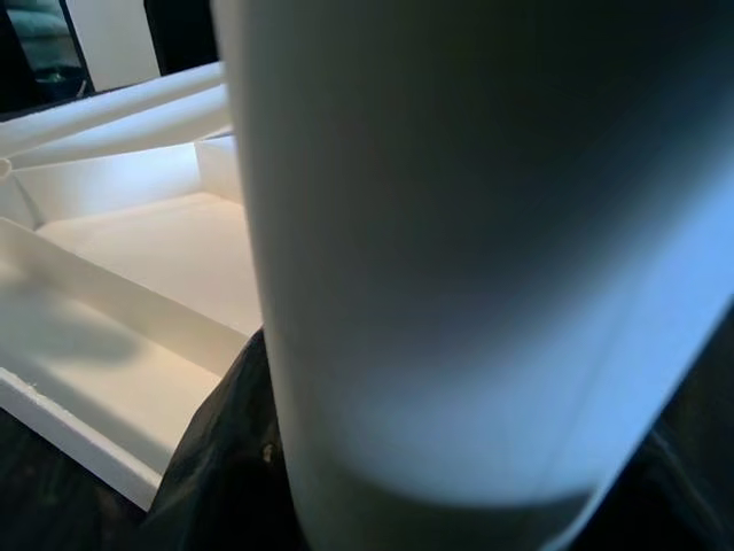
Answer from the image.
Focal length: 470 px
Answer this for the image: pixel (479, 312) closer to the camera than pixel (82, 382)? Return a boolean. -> true
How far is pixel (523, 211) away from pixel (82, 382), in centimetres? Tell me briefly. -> approx 14.7 centimetres
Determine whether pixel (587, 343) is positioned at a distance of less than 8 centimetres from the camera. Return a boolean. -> true
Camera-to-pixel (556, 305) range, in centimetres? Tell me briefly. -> Roughly 5.0 centimetres from the viewpoint.
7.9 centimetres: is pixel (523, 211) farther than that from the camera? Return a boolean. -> false
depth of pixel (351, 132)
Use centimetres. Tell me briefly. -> It's about 4.3 centimetres away.
